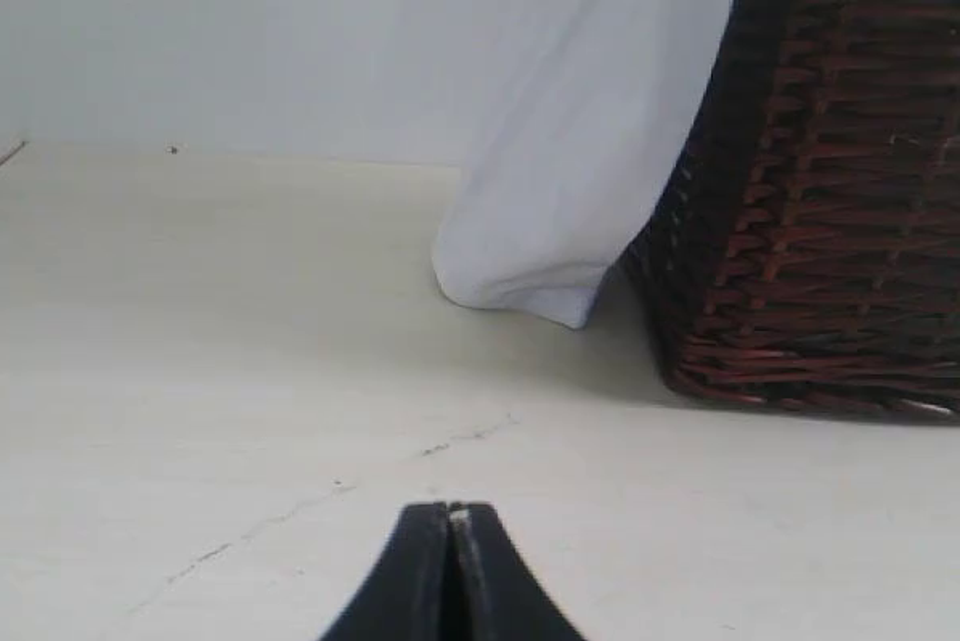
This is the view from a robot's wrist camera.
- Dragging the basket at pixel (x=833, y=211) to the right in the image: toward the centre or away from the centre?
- Away from the centre.
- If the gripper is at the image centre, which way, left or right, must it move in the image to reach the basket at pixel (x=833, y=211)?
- Right.
